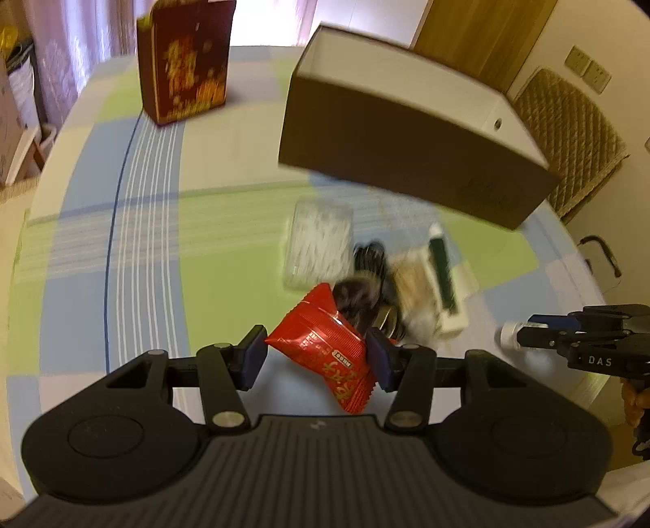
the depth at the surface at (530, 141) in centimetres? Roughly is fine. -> 34 centimeters.
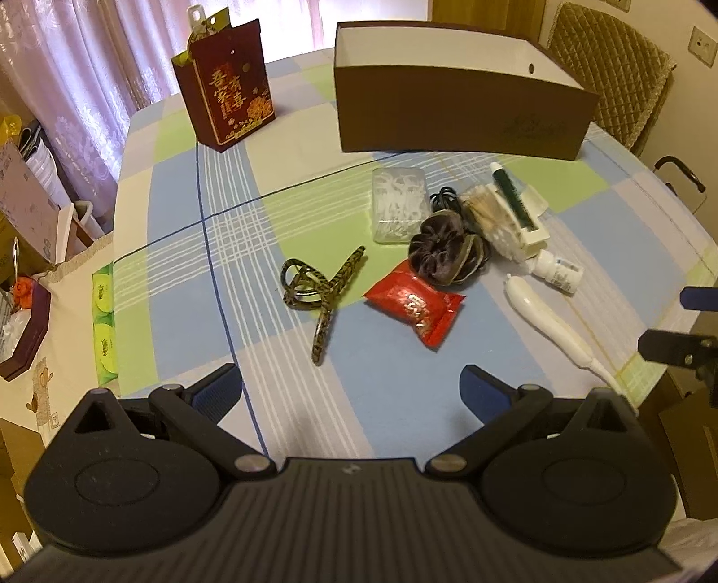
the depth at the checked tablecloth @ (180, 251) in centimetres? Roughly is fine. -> 33 centimeters.
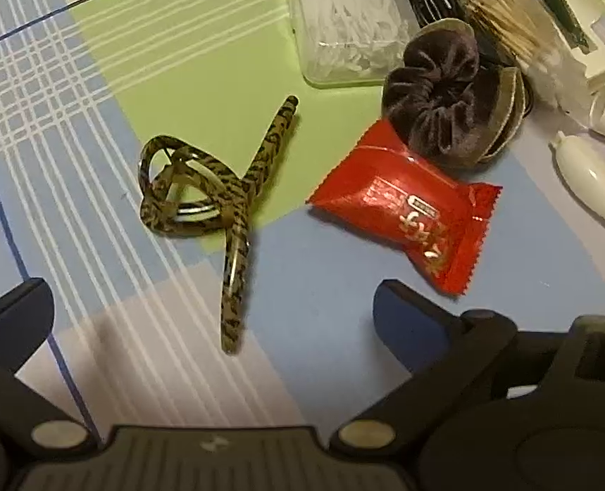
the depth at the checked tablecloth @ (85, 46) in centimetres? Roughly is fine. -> 24 centimeters.
